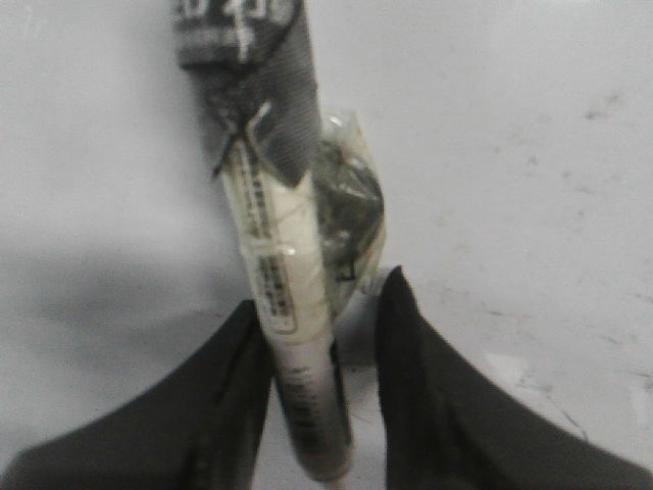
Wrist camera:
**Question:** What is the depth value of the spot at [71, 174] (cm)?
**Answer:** Depth: 12.0 cm.

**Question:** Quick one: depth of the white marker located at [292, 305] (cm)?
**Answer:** Depth: 9.8 cm.

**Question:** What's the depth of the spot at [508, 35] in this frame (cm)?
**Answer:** I'd say 9.2 cm.

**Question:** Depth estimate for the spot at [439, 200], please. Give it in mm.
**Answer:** The depth is 107 mm.

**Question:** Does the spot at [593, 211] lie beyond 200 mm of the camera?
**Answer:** Nope.

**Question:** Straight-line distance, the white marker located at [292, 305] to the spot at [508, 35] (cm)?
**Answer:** Roughly 6.5 cm in a straight line.

